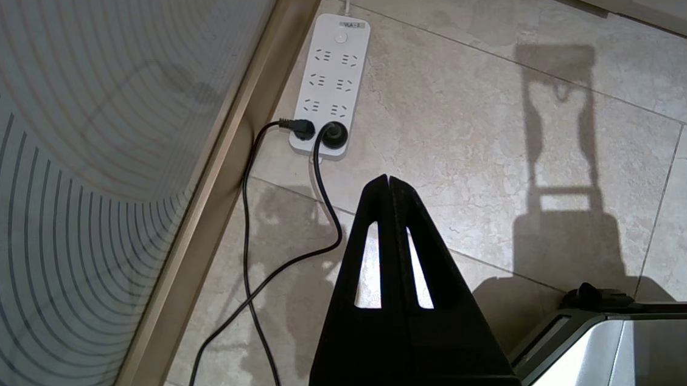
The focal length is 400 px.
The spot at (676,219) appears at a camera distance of 0.604 m.
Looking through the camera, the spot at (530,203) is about 0.611 m away.
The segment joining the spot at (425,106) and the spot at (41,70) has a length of 0.505 m.
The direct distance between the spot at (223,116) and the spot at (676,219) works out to 0.700 m.
